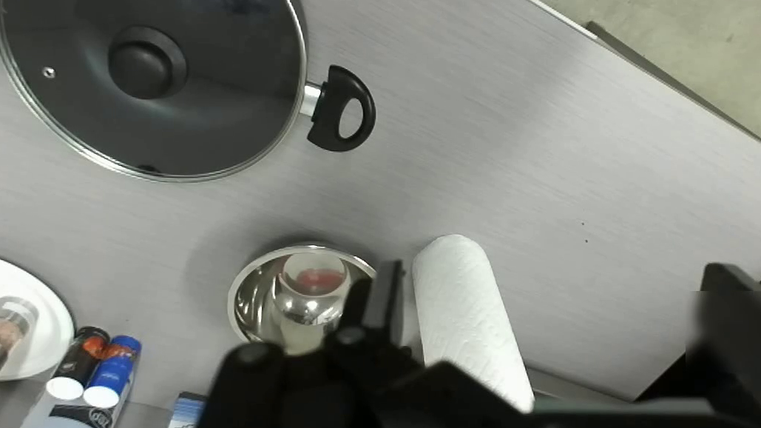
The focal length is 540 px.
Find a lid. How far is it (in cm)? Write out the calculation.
Pixel: (151, 46)
Endpoints: (7, 65), (304, 65)
Size in the image = 304 - 7 = 297 px
Real size ≈ 25.0 cm
Depth = focal length · real size / size in the image = 540 · 25.0 / 297 = 45.5 cm
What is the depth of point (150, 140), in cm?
50.8
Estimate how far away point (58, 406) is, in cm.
63.9
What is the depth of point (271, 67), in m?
0.482
